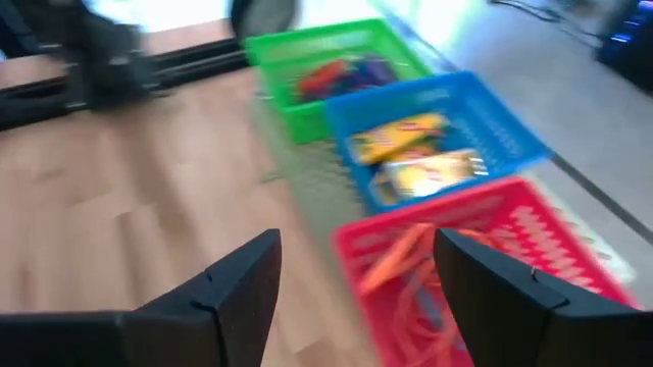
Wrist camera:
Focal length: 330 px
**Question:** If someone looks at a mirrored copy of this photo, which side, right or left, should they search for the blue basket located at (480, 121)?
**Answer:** left

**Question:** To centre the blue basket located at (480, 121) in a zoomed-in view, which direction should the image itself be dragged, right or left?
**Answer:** left

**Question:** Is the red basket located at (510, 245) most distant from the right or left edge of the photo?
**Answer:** left

